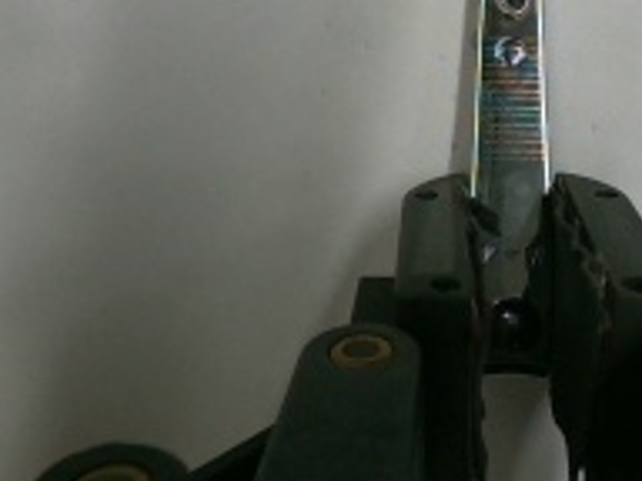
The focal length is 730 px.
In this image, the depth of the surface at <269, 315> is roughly 0.114 meters.
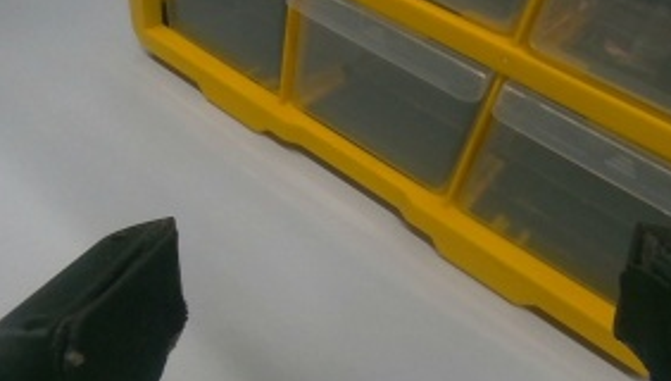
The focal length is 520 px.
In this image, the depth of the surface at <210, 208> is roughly 0.287 meters.
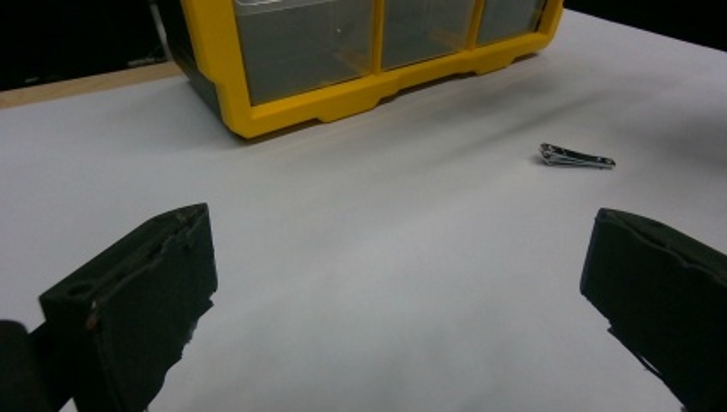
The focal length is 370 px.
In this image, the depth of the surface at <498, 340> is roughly 0.174 meters.
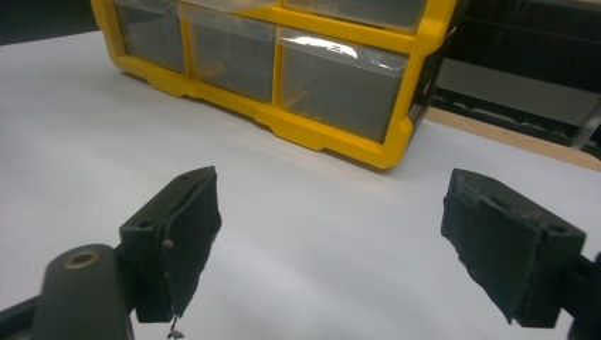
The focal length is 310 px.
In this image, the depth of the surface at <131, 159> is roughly 0.271 meters.
